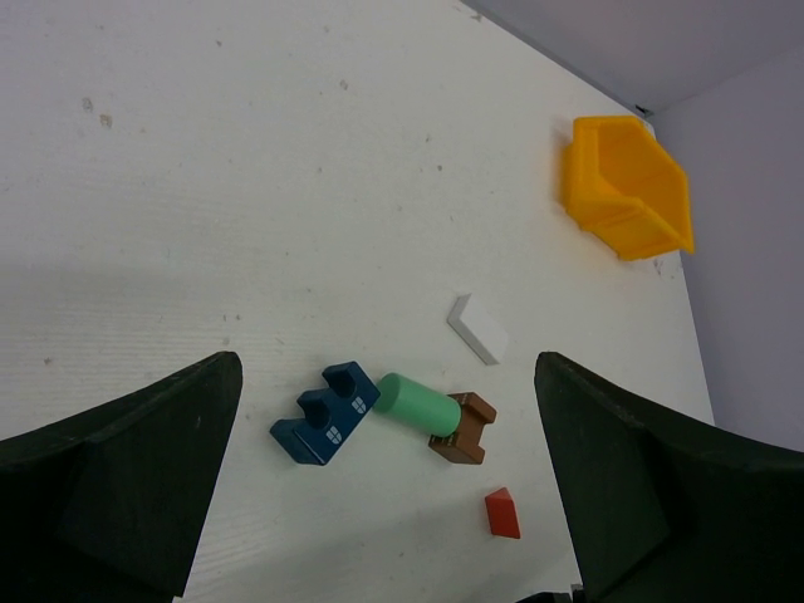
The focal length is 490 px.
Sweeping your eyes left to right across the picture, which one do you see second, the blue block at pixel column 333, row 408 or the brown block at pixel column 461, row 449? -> The brown block.
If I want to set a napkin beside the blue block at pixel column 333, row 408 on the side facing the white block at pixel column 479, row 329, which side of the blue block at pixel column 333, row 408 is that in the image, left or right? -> Right.
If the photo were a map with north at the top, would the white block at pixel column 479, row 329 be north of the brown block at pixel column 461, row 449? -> Yes.
